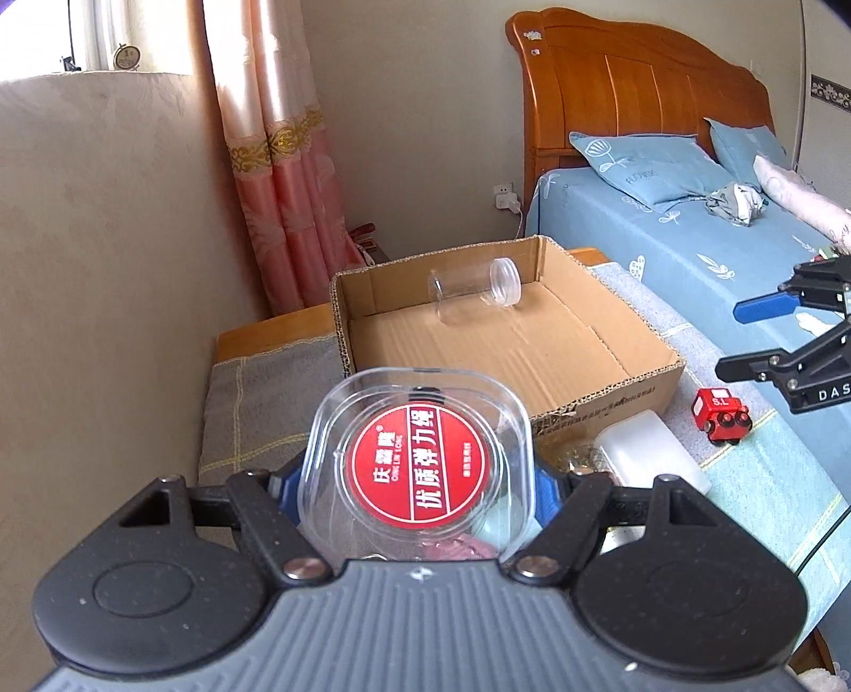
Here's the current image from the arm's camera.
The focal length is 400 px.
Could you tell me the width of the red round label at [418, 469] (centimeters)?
It measures about 4.2 cm.
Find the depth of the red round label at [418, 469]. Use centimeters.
Its depth is about 11.7 cm.
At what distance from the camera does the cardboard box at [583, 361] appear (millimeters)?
About 355 mm.
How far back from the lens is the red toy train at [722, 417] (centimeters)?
That's 26.9 cm.
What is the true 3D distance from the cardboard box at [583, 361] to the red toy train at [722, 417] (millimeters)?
Close to 146 mm.
